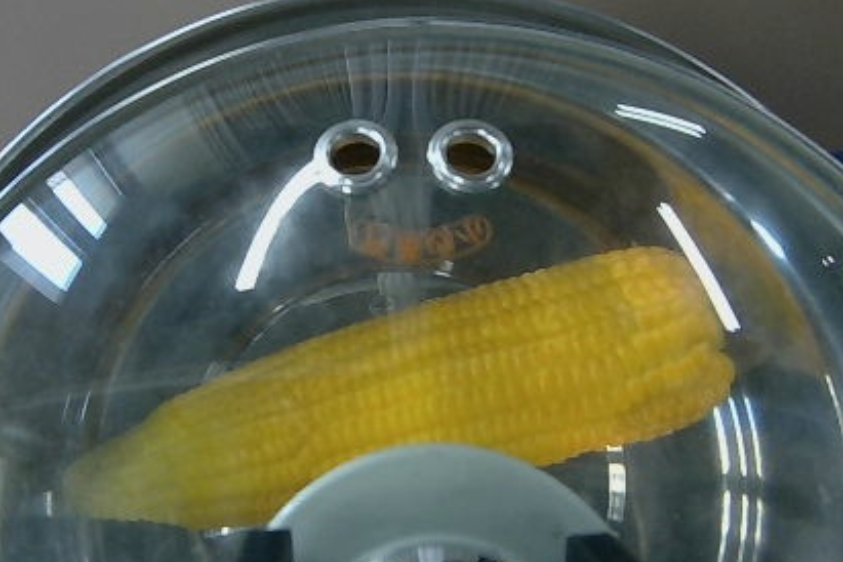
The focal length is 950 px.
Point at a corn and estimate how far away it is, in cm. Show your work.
Position in the image: (437, 392)
Edge pixels: (66, 489), (718, 323)
Size in the image = sqrt((718 - 66)^2 + (489 - 323)^2) = 673 px
Real size ≈ 16.4 cm
Distance from the camera = focal length * real size / size in the image = 950 * 16.4 / 673 = 23.2 cm
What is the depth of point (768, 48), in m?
0.340
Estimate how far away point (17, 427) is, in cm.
22.1
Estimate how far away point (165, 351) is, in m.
0.236
